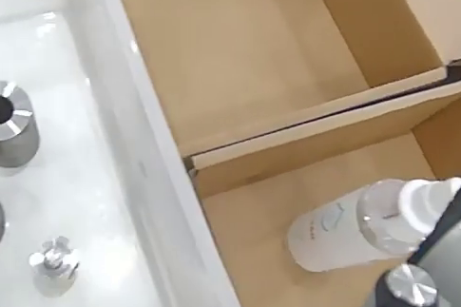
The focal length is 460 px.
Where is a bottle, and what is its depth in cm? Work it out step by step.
Pixel: (383, 220)
Opposite edges: (370, 184), (383, 258)
Size in pixels = sqrt((383 - 370)^2 + (258 - 184)^2) = 75 px
Real size ≈ 3.8 cm
Depth = focal length * real size / size in pixels = 460 * 3.8 / 75 = 23.3 cm
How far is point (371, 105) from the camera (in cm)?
28.1
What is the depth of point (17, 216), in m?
0.288
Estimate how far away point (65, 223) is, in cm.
29.1
